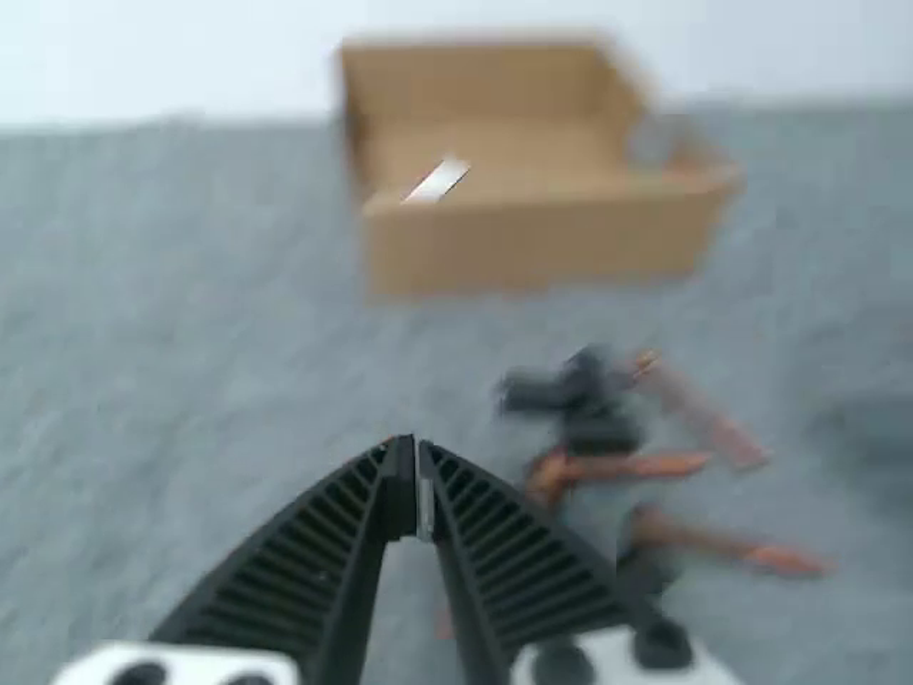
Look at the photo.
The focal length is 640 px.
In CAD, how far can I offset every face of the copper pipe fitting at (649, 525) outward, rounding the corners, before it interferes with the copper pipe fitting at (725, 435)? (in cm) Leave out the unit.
4.1
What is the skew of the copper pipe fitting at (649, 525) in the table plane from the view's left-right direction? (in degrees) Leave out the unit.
15
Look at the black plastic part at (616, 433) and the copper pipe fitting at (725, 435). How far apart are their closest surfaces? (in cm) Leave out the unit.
3.5
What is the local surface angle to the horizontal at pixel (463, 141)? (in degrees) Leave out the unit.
2
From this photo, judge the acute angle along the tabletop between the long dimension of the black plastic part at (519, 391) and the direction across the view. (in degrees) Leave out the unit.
4
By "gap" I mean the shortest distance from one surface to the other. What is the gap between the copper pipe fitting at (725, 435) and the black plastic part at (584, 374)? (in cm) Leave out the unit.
2.3
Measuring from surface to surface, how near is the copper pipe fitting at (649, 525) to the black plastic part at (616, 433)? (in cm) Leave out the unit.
2.7
